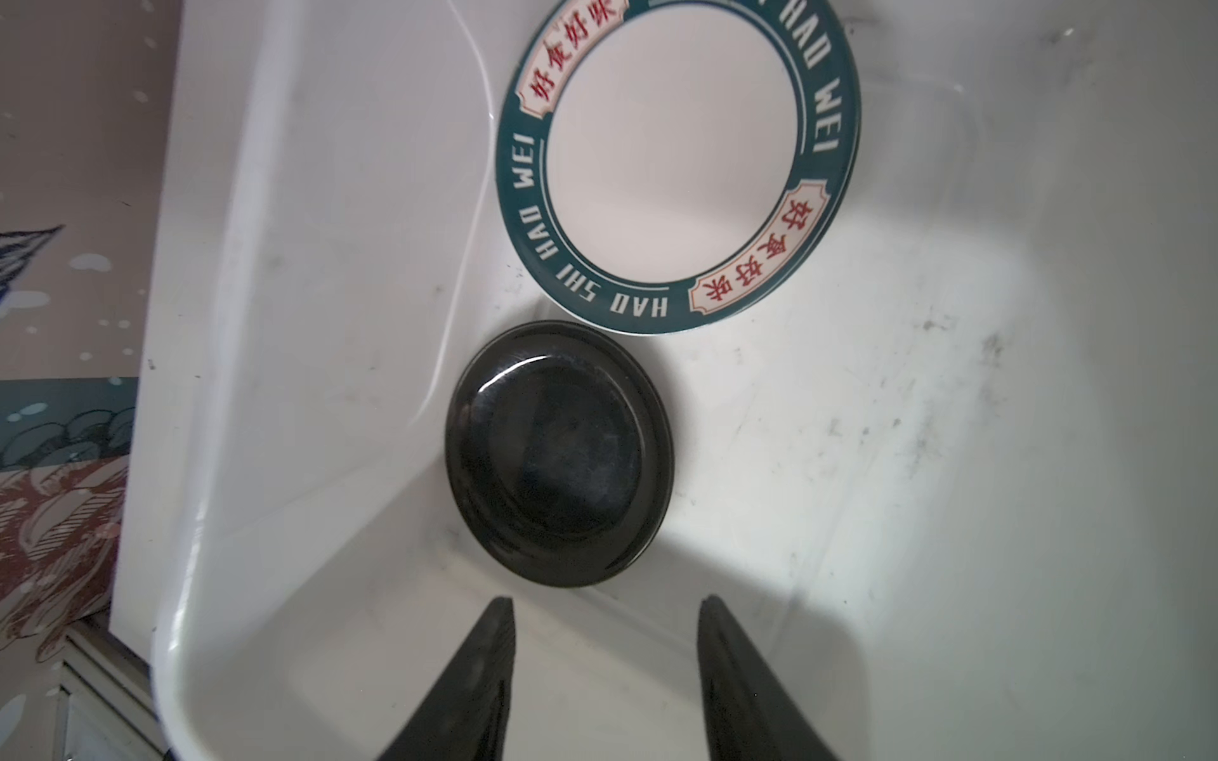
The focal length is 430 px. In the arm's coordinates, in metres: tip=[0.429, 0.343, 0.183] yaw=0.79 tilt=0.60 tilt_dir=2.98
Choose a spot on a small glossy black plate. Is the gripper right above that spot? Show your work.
Small glossy black plate: pixel (560, 455)
Where the gripper would land: (706, 470)
Offset right in the picture ≈ -0.088 m
Offset up in the picture ≈ 0.004 m
Picture right, in the arm's axes = (cos(yaw), sin(yaw)) = (cos(0.79), sin(0.79)) = (0.704, 0.710)
Picture up, in the arm's axes = (-sin(yaw), cos(yaw)) = (-0.710, 0.704)
Move = offset right · picture right + offset up · picture up = -0.088 · (0.704, 0.710) + 0.004 · (-0.710, 0.704) = (-0.065, -0.060) m
Goal = tip + move = (0.429, 0.343) + (-0.065, -0.060) = (0.364, 0.283) m
Distance to move = √((-0.065)² + (-0.060)²) = 0.088 m
Lined up (within 0.02 m)? 0.088 ≥ 0.02, so no
